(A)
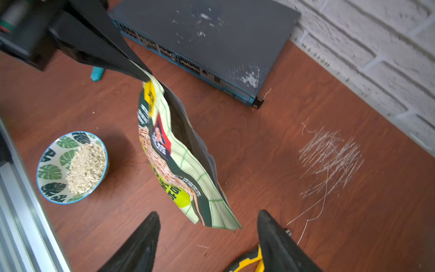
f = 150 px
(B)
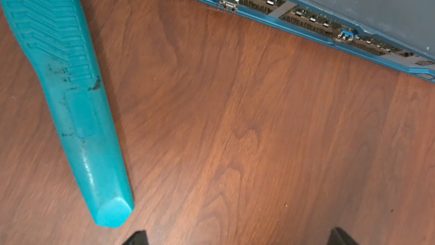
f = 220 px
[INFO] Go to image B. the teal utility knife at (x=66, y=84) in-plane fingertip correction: left: 10 cm, up: 5 cm
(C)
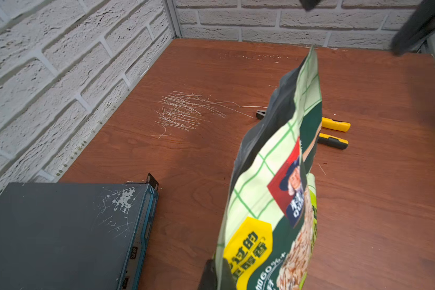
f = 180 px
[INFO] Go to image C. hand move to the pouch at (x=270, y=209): right: 3 cm, up: 2 cm, forward: 2 cm
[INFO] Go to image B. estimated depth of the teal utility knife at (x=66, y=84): 12 cm
